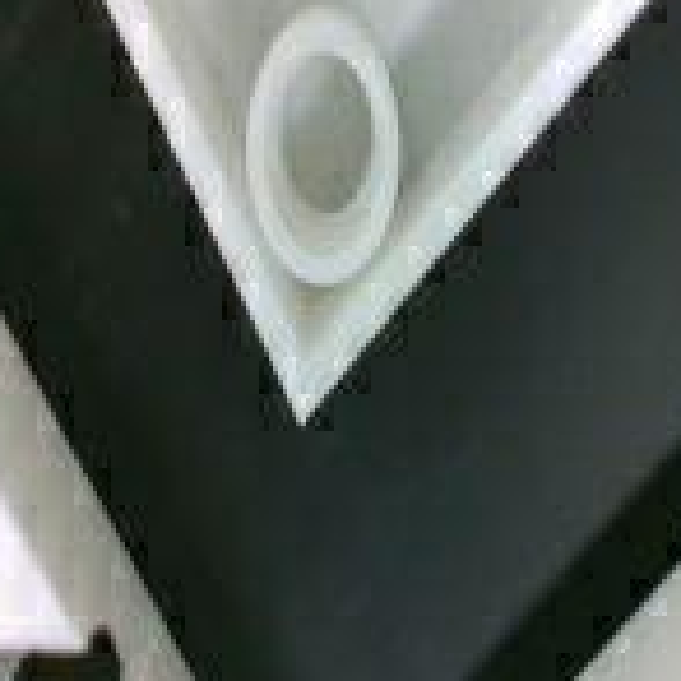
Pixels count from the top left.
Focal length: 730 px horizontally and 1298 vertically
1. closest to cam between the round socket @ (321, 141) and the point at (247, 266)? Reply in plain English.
Of the point at (247, 266) and the round socket @ (321, 141), the one nearer the lens is the point at (247, 266).
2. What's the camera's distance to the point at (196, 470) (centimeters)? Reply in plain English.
Looking through the camera, the point at (196, 470) is about 19.8 centimeters away.
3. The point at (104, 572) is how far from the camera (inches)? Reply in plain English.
From the viewpoint of this photo, the point at (104, 572) is 7.5 inches away.
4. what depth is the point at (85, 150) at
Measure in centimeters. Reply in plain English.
Along the camera's viewing axis, the point at (85, 150) is 18.3 centimeters out.
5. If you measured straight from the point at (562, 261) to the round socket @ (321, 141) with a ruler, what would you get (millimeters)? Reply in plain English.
The 3D distance between the point at (562, 261) and the round socket @ (321, 141) comes to 65 millimeters.
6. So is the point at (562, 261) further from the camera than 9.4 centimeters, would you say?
yep
